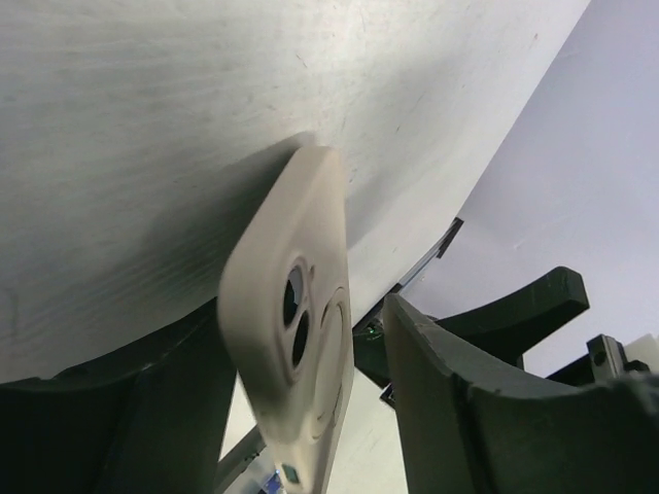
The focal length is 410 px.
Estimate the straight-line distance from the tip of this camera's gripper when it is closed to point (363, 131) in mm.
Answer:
73

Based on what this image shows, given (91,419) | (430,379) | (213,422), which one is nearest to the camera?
(91,419)

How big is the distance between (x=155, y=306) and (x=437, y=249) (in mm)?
622

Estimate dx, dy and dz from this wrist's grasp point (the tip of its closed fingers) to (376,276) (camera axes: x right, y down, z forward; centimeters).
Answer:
(5.2, 0.7, 24.4)

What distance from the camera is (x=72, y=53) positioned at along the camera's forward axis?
0.063 meters

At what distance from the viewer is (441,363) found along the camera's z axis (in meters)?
0.082

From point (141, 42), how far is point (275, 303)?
0.179ft

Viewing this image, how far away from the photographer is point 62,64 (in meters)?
0.063

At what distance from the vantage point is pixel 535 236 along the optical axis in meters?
0.633

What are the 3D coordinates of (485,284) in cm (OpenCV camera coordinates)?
(28.5, 5.9, 72.8)

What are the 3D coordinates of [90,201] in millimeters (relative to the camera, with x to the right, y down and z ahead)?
(-49, -10, 82)

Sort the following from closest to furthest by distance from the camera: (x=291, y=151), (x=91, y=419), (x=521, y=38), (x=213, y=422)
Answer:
(x=91, y=419)
(x=213, y=422)
(x=291, y=151)
(x=521, y=38)

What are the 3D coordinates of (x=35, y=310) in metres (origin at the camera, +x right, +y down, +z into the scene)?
(-0.064, 0.013, 0.088)

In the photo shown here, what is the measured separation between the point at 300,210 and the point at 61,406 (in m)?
0.065

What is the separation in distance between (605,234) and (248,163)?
618mm

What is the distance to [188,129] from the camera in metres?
0.092

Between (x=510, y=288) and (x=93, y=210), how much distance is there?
2.368 feet

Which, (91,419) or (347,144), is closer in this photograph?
(91,419)

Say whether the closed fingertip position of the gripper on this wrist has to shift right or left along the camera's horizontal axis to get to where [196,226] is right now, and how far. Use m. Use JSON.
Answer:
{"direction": "left", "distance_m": 0.033}

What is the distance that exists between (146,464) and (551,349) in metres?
0.778

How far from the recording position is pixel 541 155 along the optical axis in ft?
1.885

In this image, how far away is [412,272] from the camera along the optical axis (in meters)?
0.593

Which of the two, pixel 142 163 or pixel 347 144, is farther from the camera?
pixel 347 144

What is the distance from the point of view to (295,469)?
134mm

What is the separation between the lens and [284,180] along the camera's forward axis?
11.0 cm

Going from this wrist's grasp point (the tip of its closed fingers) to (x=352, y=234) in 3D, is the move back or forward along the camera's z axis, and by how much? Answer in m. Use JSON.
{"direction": "forward", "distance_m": 0.097}

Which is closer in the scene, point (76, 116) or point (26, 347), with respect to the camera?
point (76, 116)
